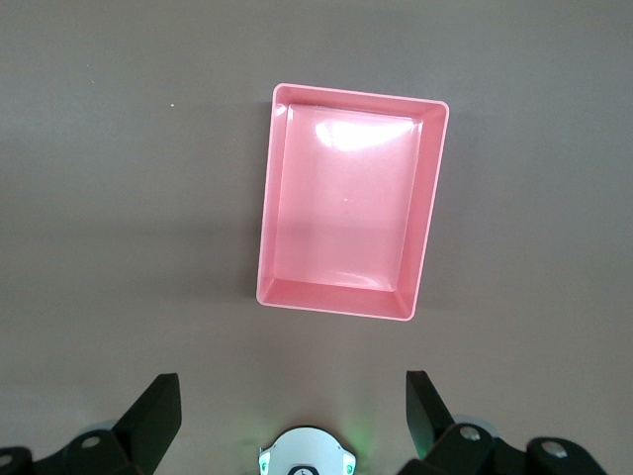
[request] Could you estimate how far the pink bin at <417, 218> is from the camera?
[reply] Roughly 59.3 cm.
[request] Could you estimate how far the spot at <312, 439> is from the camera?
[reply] Roughly 71.6 cm.
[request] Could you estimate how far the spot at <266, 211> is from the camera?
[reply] Roughly 56.2 cm.
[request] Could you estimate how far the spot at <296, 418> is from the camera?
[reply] Roughly 73.7 cm.
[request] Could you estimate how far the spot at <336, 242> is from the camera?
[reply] Roughly 66.1 cm.
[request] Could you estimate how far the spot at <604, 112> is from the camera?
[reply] Roughly 60.0 cm.
